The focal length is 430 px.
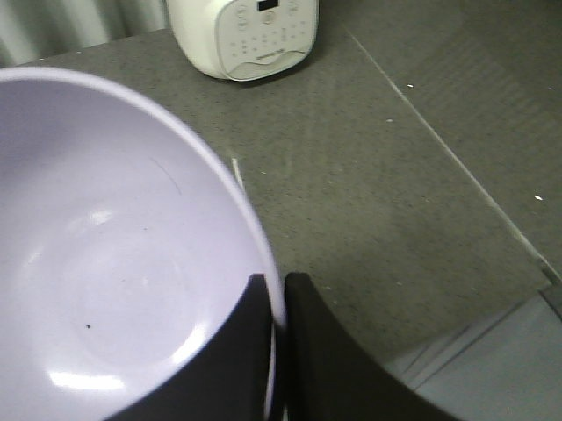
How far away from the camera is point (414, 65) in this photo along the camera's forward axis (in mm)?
700

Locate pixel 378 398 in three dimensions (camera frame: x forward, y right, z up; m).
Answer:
(0.064, 0.014, -0.029)

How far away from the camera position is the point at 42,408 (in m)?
0.153

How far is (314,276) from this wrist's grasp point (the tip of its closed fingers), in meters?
0.379

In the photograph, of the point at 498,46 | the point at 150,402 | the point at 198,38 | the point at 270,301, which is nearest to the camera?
the point at 150,402

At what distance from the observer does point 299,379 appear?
0.078 meters

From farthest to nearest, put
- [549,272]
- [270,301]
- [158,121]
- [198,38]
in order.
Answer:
[198,38], [549,272], [158,121], [270,301]

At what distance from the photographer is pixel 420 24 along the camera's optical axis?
2.495ft

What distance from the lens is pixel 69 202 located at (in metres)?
0.163

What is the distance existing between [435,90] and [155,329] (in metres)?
0.609

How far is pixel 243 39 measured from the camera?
1.935 feet

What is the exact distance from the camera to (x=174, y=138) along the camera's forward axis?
0.428 ft

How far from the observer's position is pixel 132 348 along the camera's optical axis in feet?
0.544

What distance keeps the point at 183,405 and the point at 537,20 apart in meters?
0.895

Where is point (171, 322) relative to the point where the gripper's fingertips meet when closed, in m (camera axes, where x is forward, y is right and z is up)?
(0.046, -0.041, -0.017)

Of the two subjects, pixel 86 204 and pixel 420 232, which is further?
pixel 420 232

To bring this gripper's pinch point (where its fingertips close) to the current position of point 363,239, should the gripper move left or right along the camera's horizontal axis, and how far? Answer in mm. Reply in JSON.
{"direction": "right", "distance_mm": 99}

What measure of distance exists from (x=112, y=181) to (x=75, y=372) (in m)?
0.072

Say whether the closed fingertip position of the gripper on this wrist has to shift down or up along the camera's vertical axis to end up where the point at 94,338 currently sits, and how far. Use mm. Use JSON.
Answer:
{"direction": "down", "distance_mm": 23}

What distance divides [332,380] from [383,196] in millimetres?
500

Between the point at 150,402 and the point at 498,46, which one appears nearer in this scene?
the point at 150,402

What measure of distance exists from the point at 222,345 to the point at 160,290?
93mm

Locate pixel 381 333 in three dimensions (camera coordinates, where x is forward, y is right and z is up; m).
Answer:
(0.454, 0.104, -0.141)

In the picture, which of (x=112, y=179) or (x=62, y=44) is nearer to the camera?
(x=112, y=179)

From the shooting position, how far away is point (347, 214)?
1.769 ft

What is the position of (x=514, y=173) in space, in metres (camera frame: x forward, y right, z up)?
(0.568, 0.301, 0.032)

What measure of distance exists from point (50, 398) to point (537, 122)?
66.4 cm
